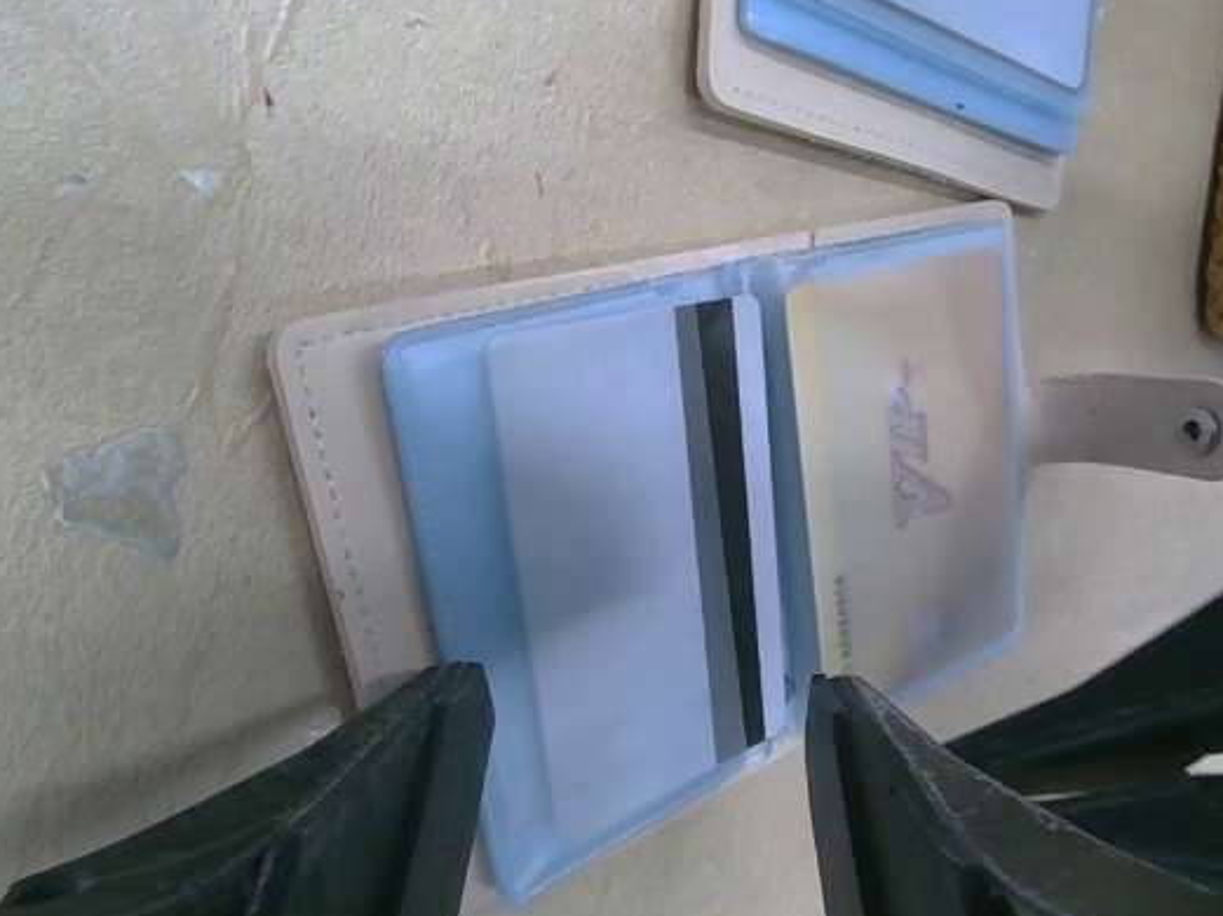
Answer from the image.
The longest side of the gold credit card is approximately 86 mm.
